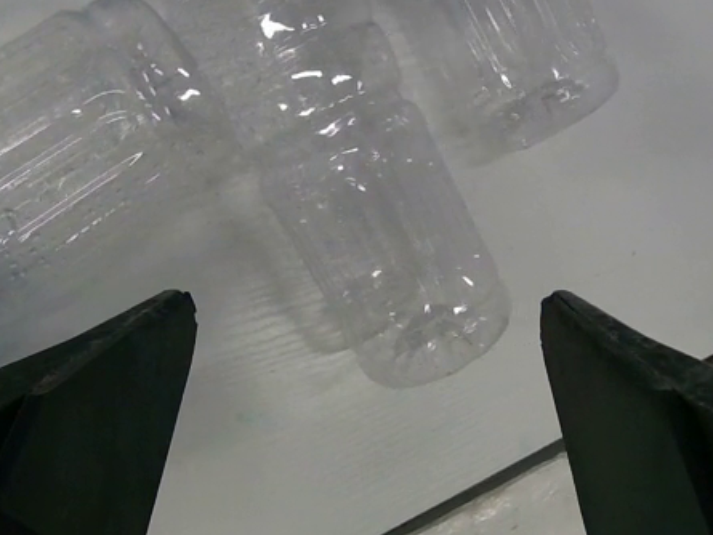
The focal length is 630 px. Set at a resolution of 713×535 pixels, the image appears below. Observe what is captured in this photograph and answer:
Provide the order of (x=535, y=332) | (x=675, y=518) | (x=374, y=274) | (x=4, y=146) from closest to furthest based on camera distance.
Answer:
(x=675, y=518)
(x=4, y=146)
(x=374, y=274)
(x=535, y=332)

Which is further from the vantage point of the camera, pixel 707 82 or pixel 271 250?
pixel 707 82

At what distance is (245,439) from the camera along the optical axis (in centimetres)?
25.3

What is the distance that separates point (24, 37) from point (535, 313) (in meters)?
0.244

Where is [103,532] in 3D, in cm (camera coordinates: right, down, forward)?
(-4.2, 4.4, 10.9)

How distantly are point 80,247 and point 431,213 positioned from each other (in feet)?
0.468

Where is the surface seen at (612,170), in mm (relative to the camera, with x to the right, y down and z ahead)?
(136, -51, 323)

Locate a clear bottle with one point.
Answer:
(356,212)

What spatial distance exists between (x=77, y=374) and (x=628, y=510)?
8.9 cm

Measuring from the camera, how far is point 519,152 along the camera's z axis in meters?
0.297

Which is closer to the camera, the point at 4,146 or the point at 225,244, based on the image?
the point at 4,146

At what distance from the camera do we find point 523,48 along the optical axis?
0.293m

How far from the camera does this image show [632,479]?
97 mm

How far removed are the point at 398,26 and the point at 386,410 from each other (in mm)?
168

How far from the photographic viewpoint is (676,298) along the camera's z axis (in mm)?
352

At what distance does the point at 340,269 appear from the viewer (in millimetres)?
264

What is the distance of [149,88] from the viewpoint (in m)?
0.227

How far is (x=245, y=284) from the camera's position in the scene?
0.248 meters
